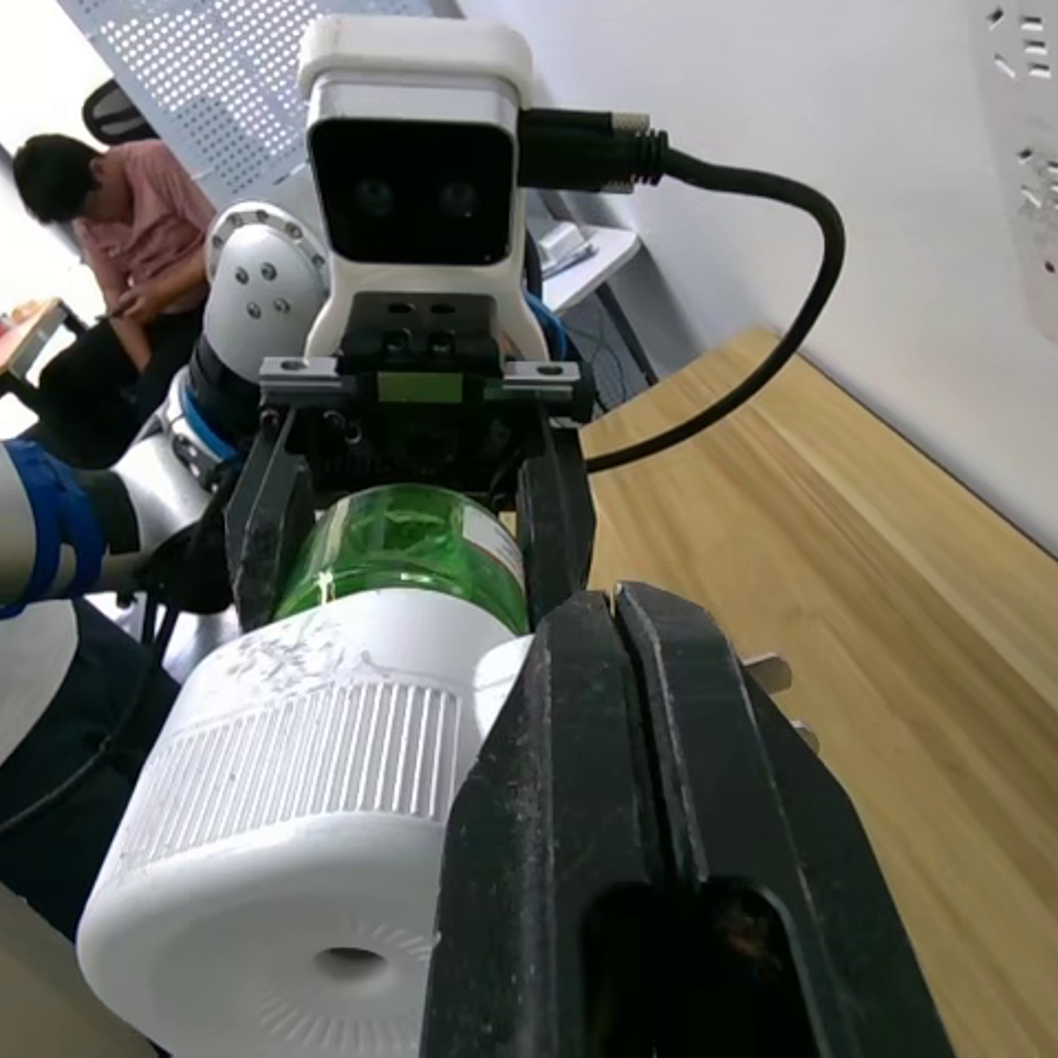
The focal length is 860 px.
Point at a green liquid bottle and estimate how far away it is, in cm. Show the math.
Position in the image: (426, 538)
Opposite edges: (305, 549), (520, 562)
Span in the image = √((520 − 305)² + (562 − 549)²) = 215 px
Real span ≈ 4.0 cm
Distance = focal length × real span ÷ span in the image = 860 × 4.0 ÷ 215 = 16.0 cm
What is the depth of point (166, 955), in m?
0.094
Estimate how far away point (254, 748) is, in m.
0.098
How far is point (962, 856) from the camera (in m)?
0.368
